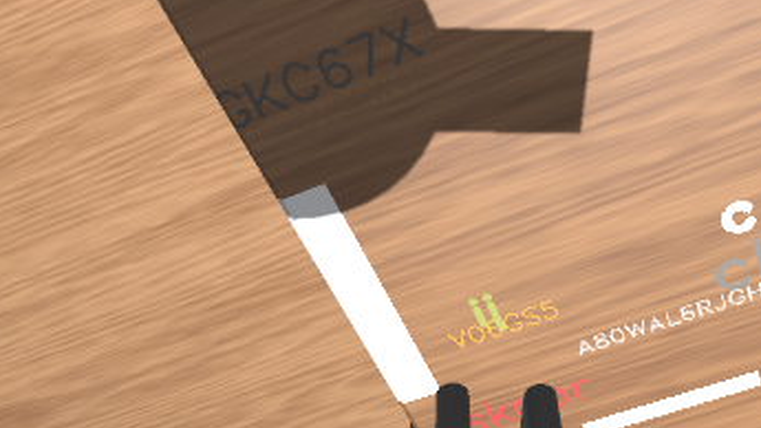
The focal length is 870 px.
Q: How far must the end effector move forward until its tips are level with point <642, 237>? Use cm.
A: about 10.3 centimetres
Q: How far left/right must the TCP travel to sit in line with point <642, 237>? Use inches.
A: right: 1.8 inches
